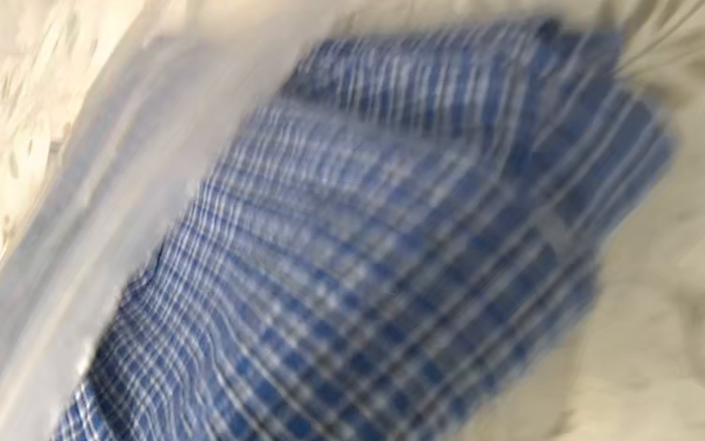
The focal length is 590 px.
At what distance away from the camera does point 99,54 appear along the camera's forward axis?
329 mm

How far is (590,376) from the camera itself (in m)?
0.168

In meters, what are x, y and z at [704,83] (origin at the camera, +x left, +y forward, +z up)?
(-0.080, 0.168, 0.030)

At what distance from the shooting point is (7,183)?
1.217ft

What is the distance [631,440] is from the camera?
0.161 m

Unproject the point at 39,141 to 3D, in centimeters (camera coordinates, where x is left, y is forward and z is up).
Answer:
(20.3, 35.3, 4.9)

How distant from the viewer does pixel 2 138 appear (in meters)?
0.387

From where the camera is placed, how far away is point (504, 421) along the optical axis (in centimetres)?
17.6

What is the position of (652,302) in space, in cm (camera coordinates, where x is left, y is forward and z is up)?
(-6.9, 16.4, -1.9)

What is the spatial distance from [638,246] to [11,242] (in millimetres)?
334

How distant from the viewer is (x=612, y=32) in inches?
7.05

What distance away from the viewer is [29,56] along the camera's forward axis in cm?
38.1

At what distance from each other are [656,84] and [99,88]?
0.258 meters

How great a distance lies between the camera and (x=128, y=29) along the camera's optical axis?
0.313m
